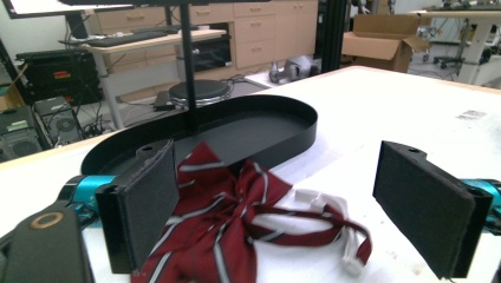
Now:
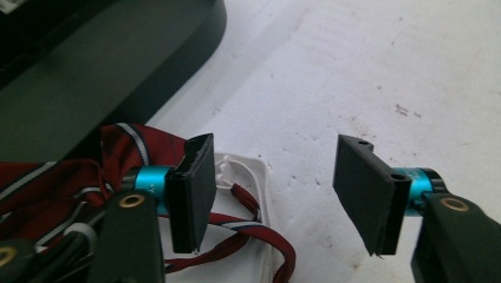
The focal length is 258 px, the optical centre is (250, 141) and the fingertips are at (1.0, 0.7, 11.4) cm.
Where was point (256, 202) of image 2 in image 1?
[342, 213]
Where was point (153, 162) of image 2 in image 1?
[269, 190]
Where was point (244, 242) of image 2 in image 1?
[334, 235]
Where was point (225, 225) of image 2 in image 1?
[323, 216]
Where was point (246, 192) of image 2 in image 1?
[335, 208]
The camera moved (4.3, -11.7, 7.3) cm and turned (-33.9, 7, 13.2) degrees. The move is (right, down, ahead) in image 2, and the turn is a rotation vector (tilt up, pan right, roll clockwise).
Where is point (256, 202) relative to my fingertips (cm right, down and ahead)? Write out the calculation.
Same point in image 1: (342, 213)
Lens distortion: small
Corrected for the turn = (342, 213) rotated by (33.9, -7, -13.2) degrees = (306, 37)
Disparity in y = 37 - 202 = -165 px
Pixels from centre = 37 - 141 = -104 px
Depth = (focal length * move down - pixels from centre * move ahead) / disparity = (258 * (-11.7) - (-104) * 7.3) / (-165) = (-3018.6 - (-759.2)) / (-165) = -2259.4 / (-165) = 13.7 cm
Right of the camera = (x - centre x) * depth / focal length = (256 - 250) * 13.7 / 258 = 0.3 cm
Down from the camera = (y - centre y) * depth / focal length = (202 - 141) * 13.7 / 258 = 3.2 cm
Offset = (right, down, depth) - fingertips = (0.3, 3.2, 13.7) - (1.0, 0.7, 11.4) = (-0.7, 2.5, 2.3) cm
Between the fingers? no
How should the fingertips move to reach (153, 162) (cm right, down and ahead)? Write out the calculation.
Same point in image 1: (269, 190)
Lens distortion: small
Corrected for the turn = (269, 190) rotated by (33.9, -7, -13.2) degrees = (229, 30)
Disparity in y = 30 - 162 = -132 px
Pixels from centre = 30 - 141 = -111 px
Depth = (focal length * move down - pixels from centre * move ahead) / disparity = (258 * (-11.7) - (-111) * 7.3) / (-132) = (-3018.6 - (-810.3)) / (-132) = -2208.3 / (-132) = 16.7 cm
Right of the camera = (x - centre x) * depth / focal length = (153 - 250) * 16.7 / 258 = -6.3 cm
Down from the camera = (y - centre y) * depth / focal length = (162 - 141) * 16.7 / 258 = 1.4 cm
Offset = (right, down, depth) - fingertips = (-6.3, 1.4, 16.7) - (1.0, 0.7, 11.4) = (-7.3, 0.7, 5.3) cm
Between the fingers? no
